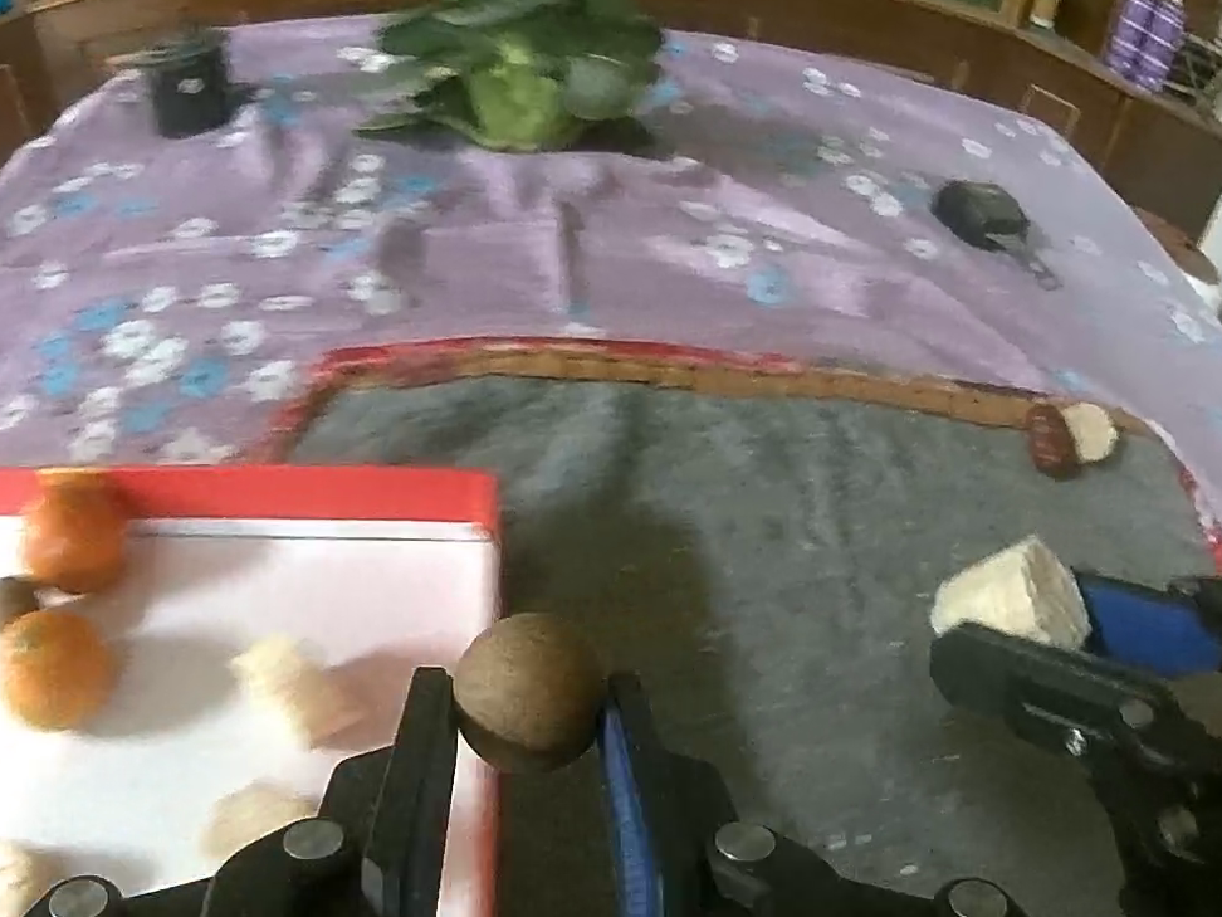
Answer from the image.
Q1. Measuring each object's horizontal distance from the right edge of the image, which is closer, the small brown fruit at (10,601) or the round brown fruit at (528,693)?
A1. The round brown fruit

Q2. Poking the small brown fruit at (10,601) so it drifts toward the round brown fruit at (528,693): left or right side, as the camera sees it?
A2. Left

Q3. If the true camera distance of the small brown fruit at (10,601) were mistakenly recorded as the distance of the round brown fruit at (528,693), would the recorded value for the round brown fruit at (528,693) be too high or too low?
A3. Too high

